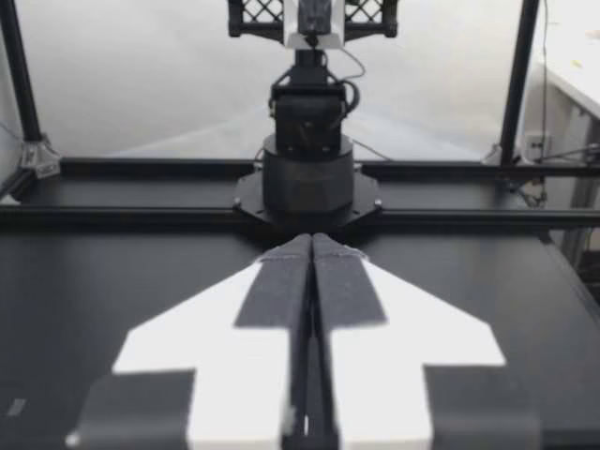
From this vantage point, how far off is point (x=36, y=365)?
approximately 55.4 cm
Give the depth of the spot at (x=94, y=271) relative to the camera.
approximately 69.2 cm
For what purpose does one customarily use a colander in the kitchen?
A colander is customarily used to drain water from foods such as pasta or washed vegetables.
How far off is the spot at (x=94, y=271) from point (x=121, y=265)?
approximately 3.1 cm
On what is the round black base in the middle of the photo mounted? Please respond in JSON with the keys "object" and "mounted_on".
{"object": "round black base", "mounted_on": "black frame"}
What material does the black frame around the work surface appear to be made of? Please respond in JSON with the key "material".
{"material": "metal"}
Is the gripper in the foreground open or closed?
Closed, or very nearly so.
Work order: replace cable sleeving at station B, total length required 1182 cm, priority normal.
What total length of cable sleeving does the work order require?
The work order requires a total length of 1182 cm of cable sleeving.
